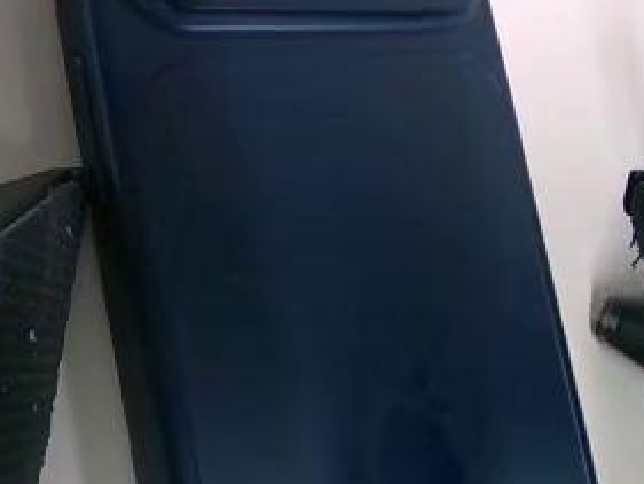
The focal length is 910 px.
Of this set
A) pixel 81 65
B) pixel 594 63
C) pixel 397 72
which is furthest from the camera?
pixel 594 63

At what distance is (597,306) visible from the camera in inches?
6.43

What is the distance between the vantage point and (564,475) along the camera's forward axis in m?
0.139

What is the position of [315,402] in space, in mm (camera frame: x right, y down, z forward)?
(-1, 18, 108)

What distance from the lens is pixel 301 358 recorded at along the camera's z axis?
0.352ft

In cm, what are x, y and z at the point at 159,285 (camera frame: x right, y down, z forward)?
(-1.7, 0.5, 9.7)

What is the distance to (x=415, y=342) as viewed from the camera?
12.1 cm

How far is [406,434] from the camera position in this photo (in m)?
0.118

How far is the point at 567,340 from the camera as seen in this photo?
15.7cm

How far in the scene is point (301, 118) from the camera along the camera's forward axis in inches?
4.42

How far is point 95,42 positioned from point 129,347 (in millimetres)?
33

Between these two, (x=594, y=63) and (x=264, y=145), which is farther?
(x=594, y=63)

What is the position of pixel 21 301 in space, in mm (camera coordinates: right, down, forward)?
(-27, 5, 80)

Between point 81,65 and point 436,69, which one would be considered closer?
point 81,65

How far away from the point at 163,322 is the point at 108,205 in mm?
14

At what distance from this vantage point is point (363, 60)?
0.397ft

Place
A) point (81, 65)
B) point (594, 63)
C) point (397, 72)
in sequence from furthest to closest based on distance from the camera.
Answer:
point (594, 63)
point (397, 72)
point (81, 65)

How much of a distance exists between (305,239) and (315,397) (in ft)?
0.060

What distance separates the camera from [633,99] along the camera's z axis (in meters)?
0.184

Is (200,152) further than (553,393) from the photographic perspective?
No

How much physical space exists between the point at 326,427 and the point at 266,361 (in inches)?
0.46

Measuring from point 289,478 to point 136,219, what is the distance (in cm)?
3.4
